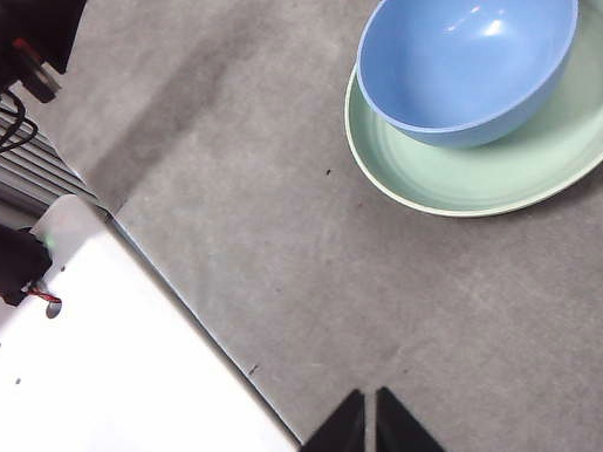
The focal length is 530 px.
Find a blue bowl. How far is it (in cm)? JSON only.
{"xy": [456, 70], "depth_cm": 37.5}
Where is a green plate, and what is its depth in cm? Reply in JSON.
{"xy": [507, 175], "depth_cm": 34.0}
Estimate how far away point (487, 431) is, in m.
0.30
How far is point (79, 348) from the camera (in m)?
0.45
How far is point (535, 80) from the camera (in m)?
0.35
